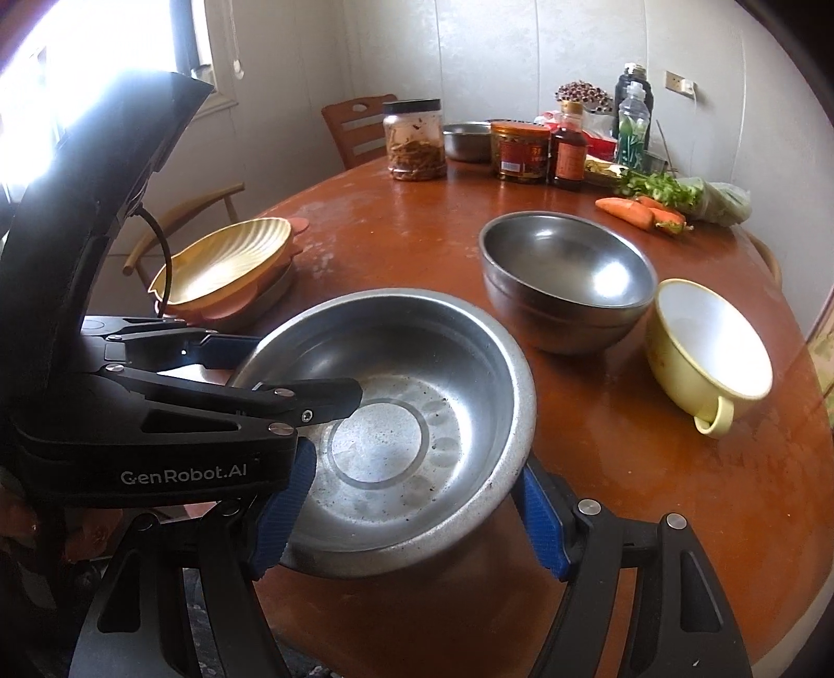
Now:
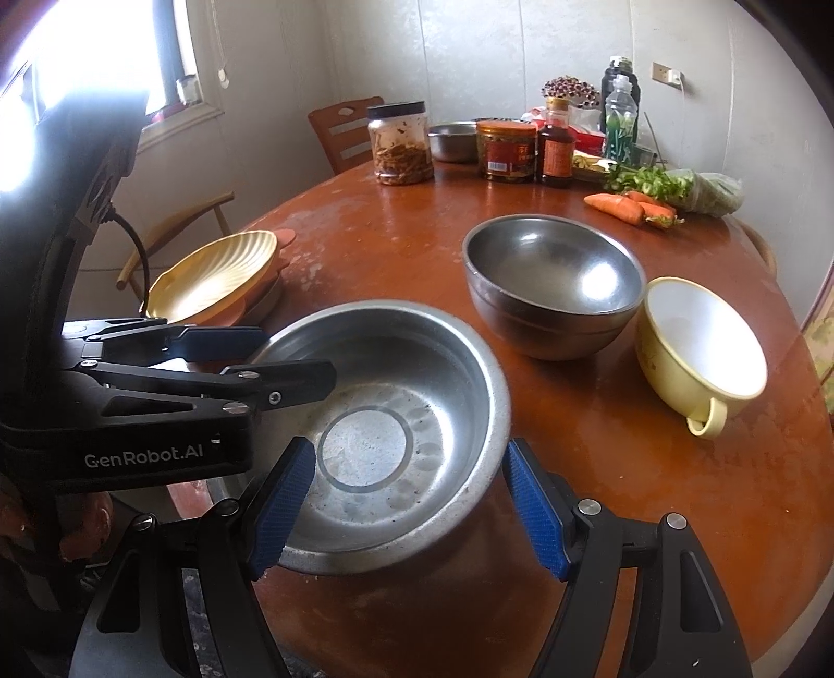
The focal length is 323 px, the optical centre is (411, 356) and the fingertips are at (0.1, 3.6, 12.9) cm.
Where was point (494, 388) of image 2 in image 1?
[518, 379]
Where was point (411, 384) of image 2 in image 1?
[427, 375]
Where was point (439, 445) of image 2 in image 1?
[456, 440]
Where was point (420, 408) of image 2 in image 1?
[436, 401]
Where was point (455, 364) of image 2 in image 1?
[474, 354]
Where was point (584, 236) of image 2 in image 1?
[597, 235]
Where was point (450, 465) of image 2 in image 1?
[469, 461]
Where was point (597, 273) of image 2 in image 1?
[609, 270]
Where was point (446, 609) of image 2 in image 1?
[455, 610]
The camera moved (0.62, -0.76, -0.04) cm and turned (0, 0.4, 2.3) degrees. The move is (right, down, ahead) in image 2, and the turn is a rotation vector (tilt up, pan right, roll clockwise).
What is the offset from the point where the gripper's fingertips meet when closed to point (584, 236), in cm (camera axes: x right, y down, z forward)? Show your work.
Same point in image 1: (597, 235)
Lens distortion: too large to triangulate
Depth ≈ 19.6 cm
Right of the camera ≈ 12.4 cm
Down from the camera ≈ -8.6 cm
From the fingertips = (right, down, depth) − fingertips = (12.4, -8.6, 19.6) − (0.1, 3.6, 12.9) = (12.3, -12.2, 6.7) cm
Would closing now pinch that exact spot? no
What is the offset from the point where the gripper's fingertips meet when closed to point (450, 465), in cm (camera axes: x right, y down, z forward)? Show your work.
Same point in image 1: (469, 461)
Lens distortion: too large to triangulate
Depth ≈ 15.4 cm
Right of the camera ≈ 2.0 cm
Down from the camera ≈ 5.5 cm
From the fingertips = (right, down, depth) − fingertips = (2.0, 5.5, 15.4) − (0.1, 3.6, 12.9) = (1.9, 1.9, 2.5) cm
Would closing now pinch that exact spot? no
